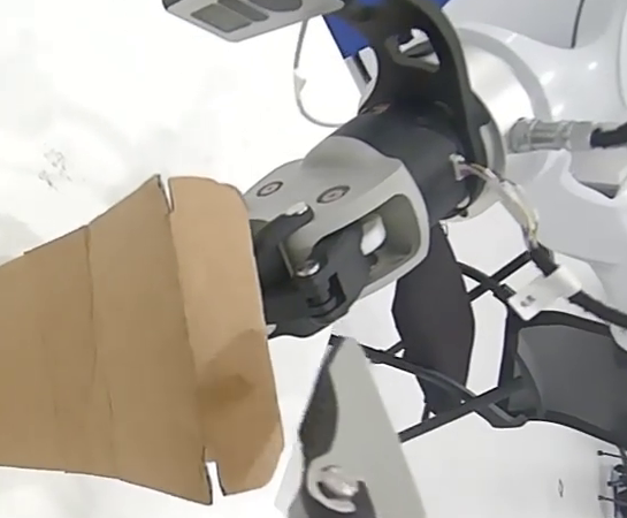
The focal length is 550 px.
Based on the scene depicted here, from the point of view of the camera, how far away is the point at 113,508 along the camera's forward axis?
27.7 centimetres

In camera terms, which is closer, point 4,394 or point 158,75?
point 4,394

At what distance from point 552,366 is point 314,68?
126.4 cm

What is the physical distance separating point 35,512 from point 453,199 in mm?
236

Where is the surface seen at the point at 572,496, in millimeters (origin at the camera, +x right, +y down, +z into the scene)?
(2097, 1950, 5057)

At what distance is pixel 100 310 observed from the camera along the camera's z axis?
0.144 metres

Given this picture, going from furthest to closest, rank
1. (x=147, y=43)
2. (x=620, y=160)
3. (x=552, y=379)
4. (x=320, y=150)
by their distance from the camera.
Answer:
1. (x=552, y=379)
2. (x=147, y=43)
3. (x=620, y=160)
4. (x=320, y=150)

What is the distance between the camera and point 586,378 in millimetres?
1615

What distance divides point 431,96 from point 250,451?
166 millimetres

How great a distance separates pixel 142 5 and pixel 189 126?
0.087 meters

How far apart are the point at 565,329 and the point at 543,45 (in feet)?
5.335

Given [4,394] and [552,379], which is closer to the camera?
[4,394]

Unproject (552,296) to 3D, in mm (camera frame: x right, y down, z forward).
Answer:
(84, 15, 234)

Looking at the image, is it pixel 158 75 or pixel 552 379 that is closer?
pixel 158 75

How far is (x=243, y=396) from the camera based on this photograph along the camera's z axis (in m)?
0.130

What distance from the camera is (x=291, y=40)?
57.3 centimetres

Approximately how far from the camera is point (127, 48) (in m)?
0.366

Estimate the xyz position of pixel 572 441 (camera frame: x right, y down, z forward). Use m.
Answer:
(2.156, 1.560, 5.320)

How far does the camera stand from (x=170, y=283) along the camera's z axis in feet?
0.418

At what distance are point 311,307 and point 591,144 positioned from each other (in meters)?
0.111

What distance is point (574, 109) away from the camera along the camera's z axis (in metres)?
0.261

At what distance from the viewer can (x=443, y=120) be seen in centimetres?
24.5

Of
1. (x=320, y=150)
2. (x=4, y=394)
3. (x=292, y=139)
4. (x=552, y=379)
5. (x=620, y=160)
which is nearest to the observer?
(x=4, y=394)
